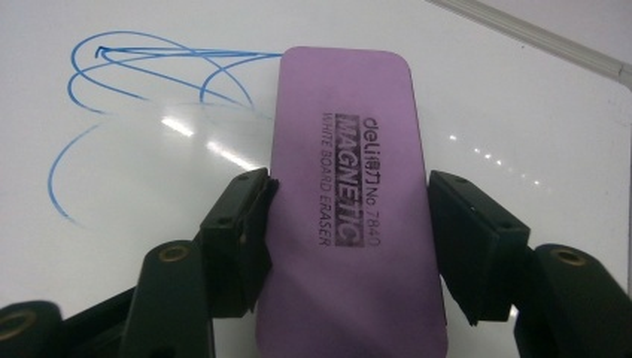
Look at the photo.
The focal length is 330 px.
please estimate depth for the surface at (x=51, y=63)
Use centimetres. Digits only. -> 14.4
Depth to the surface at (x=443, y=85), please. Use centimetres. Digits only. -> 16.5
What depth does the camera see the blue scribble at (x=142, y=67) at? Use centimetres. Digits only. -> 14.8
depth check: the surface at (x=40, y=149) vs the surface at (x=616, y=179), which is farther -> surface at (x=616, y=179)
I'd like to know the distance between the blue scribble at (x=142, y=67) and the surface at (x=193, y=73). Use centimetres. Digits only. -> 2.3
